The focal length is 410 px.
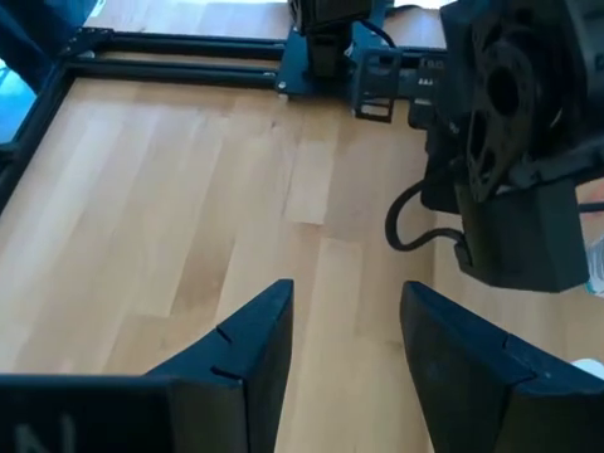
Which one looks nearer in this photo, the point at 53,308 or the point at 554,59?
the point at 554,59

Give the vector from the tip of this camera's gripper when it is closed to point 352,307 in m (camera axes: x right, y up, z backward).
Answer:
(0.037, -0.060, -0.290)

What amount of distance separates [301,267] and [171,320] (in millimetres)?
141

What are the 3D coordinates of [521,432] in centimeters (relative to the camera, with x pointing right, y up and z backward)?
(3.0, -2.9, -5.5)

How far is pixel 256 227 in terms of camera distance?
1.464ft

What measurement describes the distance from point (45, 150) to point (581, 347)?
623 millimetres

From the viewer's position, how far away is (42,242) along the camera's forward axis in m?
0.462

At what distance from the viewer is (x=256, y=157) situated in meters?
0.488

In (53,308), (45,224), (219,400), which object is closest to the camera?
(219,400)

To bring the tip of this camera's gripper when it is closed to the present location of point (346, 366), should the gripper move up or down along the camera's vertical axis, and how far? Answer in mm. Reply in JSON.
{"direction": "down", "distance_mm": 111}

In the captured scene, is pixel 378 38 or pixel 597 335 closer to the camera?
pixel 597 335

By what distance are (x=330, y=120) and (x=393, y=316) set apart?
0.830 feet

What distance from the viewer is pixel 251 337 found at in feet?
0.232

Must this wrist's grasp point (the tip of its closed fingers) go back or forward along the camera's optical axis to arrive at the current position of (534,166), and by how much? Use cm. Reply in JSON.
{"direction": "forward", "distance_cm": 6.1}

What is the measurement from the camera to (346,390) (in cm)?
36.8

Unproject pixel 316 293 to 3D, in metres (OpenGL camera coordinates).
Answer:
(0.015, -0.068, -0.409)

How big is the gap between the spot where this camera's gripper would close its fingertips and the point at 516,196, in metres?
0.127

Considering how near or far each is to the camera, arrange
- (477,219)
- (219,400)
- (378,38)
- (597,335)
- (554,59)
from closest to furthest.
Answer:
(219,400), (554,59), (477,219), (597,335), (378,38)

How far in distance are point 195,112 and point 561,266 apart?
45.9 cm

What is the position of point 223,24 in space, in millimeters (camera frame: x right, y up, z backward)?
(-114, 294, -596)

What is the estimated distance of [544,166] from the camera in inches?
6.76

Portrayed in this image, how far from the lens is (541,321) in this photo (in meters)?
0.342

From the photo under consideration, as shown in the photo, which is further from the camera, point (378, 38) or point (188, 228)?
point (378, 38)

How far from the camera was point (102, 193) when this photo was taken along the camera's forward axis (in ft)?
1.584

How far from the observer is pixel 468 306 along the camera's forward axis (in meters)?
0.355

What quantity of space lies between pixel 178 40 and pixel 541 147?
1.759 feet

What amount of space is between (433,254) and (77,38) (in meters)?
0.561
